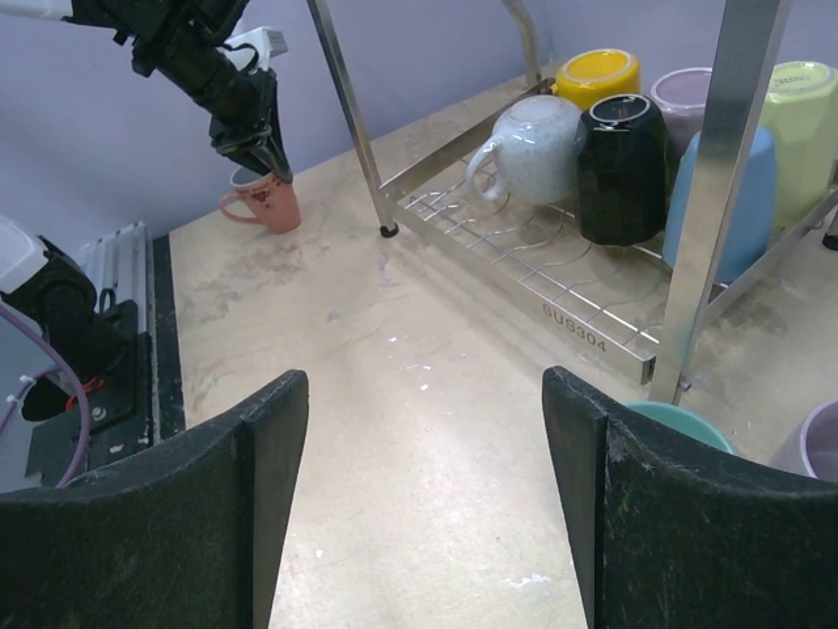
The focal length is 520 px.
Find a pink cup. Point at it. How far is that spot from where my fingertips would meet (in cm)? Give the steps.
Where the fingertips would meet: pixel (423, 376), depth ≈ 15.0 cm
Pink cup: pixel (269, 197), depth ≈ 65.2 cm
Forward = object depth - fingertip depth = 65.2 - 15.0 = 50.2 cm
Right of the fingertips ≈ -20.1 cm
Down from the fingertips ≈ -17.4 cm
Straight-line distance = sqrt(forward^2 + right^2 + down^2) = sqrt(50.2^2 + (-20.1)^2 + (-17.4)^2) = 56.8 cm
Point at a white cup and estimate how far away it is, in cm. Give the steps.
Position in the image: (530, 144)
Edge pixels: (519, 200), (526, 98)
Apparent span = sqrt((526 - 519)^2 + (200 - 98)^2) = 102 px
Real span ≈ 9.9 cm
Depth = focal length * real span / apparent span = 520 * 9.9 / 102 = 50.5 cm
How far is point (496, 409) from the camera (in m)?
0.444
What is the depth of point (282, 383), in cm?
12.8
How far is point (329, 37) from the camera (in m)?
0.466
